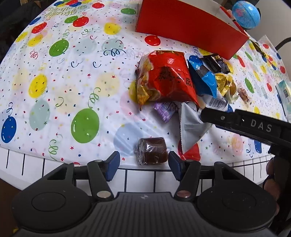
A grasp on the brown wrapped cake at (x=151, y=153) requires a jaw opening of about 30 mm.
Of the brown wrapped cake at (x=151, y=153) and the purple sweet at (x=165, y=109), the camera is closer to the brown wrapped cake.
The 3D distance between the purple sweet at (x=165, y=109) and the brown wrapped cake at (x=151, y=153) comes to 71 mm.
